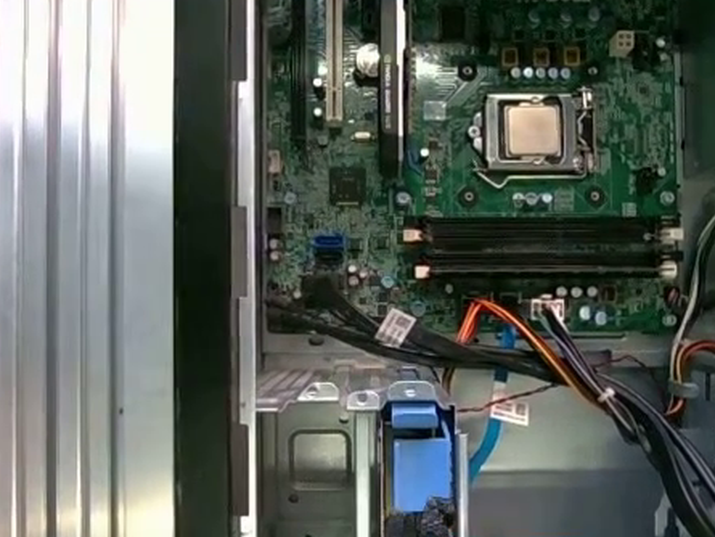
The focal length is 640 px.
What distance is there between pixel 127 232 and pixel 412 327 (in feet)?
0.66

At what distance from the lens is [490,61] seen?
0.38m

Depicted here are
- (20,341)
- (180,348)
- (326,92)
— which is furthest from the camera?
(20,341)

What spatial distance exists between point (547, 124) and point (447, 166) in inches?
2.47

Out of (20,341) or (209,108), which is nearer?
(209,108)

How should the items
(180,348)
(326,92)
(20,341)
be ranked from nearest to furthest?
(180,348) → (326,92) → (20,341)

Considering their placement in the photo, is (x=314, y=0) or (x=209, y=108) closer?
(x=209, y=108)

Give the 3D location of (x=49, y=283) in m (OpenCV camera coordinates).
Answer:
(-0.190, 0.010, 0.397)

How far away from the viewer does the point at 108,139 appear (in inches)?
15.77

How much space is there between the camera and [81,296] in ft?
1.30

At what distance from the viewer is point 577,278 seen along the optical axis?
0.37 m

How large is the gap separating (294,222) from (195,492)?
0.629ft

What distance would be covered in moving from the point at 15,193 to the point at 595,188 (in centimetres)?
35.4

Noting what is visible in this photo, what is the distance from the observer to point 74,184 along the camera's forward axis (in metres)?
0.40

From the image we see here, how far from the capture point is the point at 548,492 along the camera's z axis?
38.2 cm

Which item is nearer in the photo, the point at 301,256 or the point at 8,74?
the point at 301,256

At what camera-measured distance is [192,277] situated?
8.56 inches

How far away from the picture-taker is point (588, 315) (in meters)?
0.36

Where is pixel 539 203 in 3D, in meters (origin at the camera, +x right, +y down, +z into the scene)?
(0.107, -0.038, 0.372)

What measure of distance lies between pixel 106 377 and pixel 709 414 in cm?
34.4

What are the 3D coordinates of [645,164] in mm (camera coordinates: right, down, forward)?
(171, -62, 375)

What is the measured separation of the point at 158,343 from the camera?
392 mm

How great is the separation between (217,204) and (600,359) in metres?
0.26
